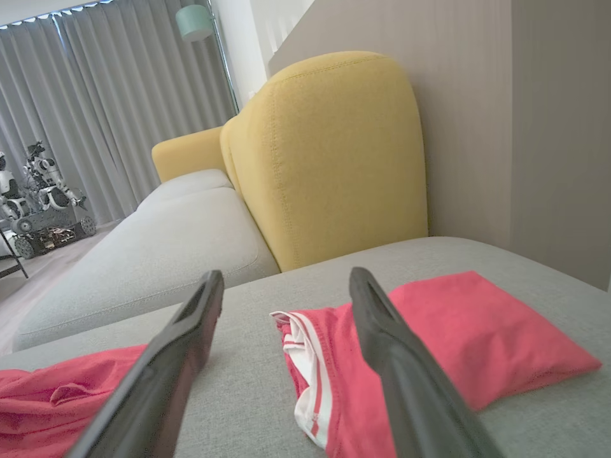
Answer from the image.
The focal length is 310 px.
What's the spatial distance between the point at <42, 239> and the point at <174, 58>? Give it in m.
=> I get 2.24 metres.
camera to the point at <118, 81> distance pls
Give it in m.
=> About 3.18 metres from the camera.
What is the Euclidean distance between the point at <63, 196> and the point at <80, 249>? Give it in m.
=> Looks like 0.74 metres.
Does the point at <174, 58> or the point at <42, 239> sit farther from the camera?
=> That's the point at <174, 58>.
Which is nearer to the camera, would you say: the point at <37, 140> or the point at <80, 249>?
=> It looks like the point at <80, 249> is nearer.
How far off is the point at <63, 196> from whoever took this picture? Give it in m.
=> 2.90 metres.
